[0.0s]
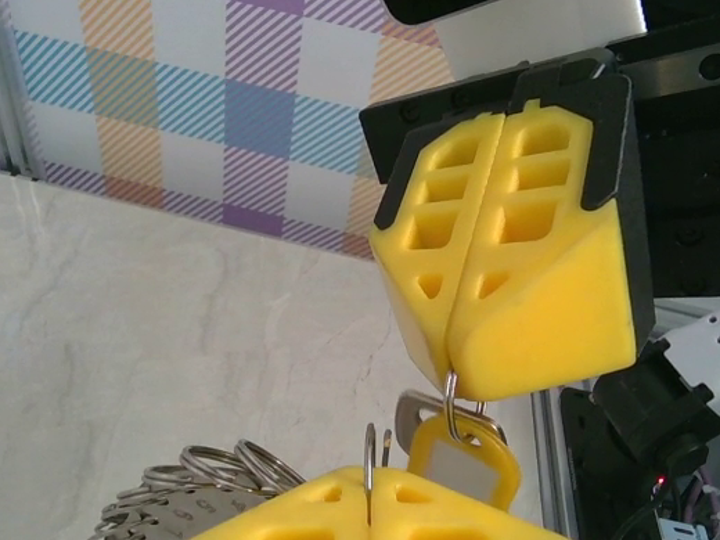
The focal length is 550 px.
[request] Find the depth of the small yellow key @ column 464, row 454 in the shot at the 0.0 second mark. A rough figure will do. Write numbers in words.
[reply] one hundred two millimetres
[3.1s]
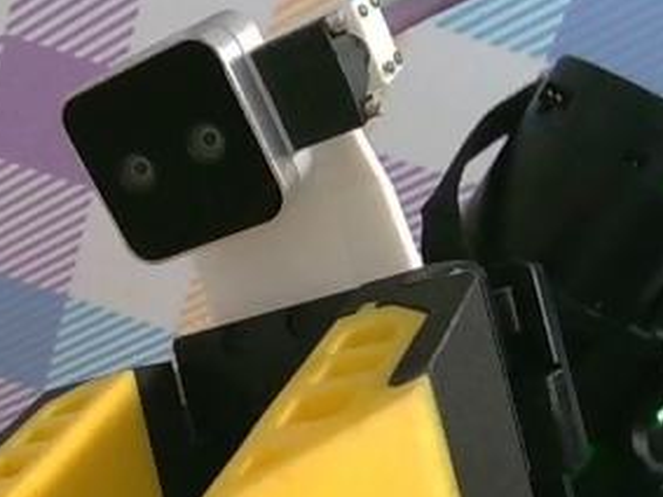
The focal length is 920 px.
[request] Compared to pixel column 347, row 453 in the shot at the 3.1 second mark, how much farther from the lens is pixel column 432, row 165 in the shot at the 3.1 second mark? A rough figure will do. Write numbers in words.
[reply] five hundred forty-seven millimetres
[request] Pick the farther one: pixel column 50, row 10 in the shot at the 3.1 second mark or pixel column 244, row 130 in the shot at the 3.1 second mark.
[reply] pixel column 50, row 10 in the shot at the 3.1 second mark
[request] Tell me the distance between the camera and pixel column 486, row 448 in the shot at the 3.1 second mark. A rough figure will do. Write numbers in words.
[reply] one hundred thirty-six millimetres
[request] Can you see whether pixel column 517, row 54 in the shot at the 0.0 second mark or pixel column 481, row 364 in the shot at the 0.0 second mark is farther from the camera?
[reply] pixel column 517, row 54 in the shot at the 0.0 second mark
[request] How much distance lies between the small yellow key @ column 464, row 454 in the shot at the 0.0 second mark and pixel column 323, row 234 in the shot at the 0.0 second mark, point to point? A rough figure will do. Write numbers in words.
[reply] six hundred eighty-three millimetres
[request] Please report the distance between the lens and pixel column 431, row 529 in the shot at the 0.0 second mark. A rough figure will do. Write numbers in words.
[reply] seventy millimetres
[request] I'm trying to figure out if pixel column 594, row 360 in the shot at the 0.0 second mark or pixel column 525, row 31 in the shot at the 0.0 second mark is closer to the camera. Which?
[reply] pixel column 594, row 360 in the shot at the 0.0 second mark
